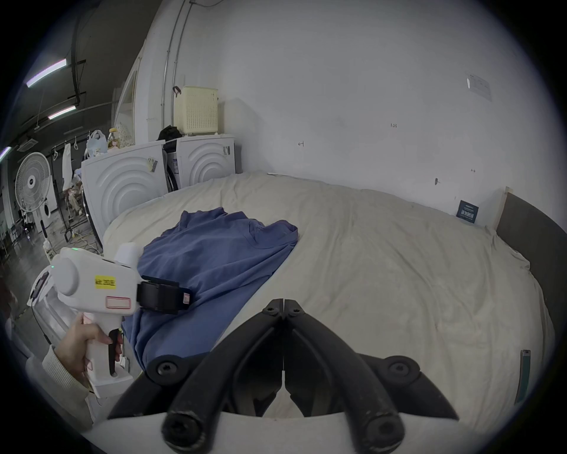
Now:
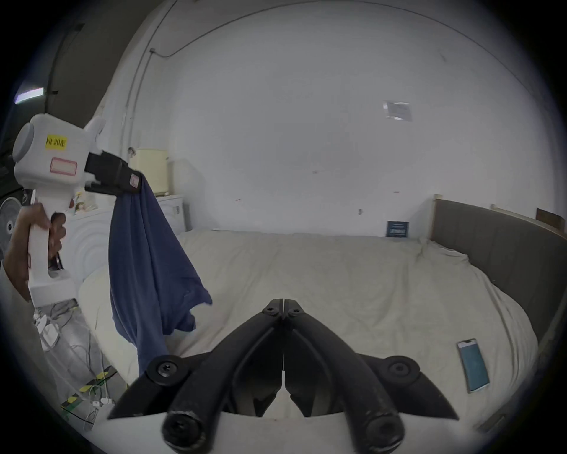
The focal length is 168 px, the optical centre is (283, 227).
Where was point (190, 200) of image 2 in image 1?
[242, 142]
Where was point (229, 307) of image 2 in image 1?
[312, 268]
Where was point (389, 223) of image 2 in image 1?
[461, 202]
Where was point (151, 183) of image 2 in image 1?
[198, 122]
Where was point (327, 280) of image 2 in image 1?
[420, 248]
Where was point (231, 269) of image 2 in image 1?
[303, 216]
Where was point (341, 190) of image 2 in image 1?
[421, 152]
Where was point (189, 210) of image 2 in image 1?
[240, 152]
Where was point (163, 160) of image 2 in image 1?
[213, 98]
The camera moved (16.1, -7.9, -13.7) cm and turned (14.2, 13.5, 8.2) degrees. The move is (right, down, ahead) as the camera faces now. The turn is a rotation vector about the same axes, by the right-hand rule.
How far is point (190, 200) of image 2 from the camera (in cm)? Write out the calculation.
Match in image 1: (242, 142)
Lens distortion: too large to triangulate
Depth by eye ≈ 157.6 cm
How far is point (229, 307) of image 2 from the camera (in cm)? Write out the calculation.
Match in image 1: (312, 268)
Lens distortion: too large to triangulate
Depth by eye ≈ 45.1 cm
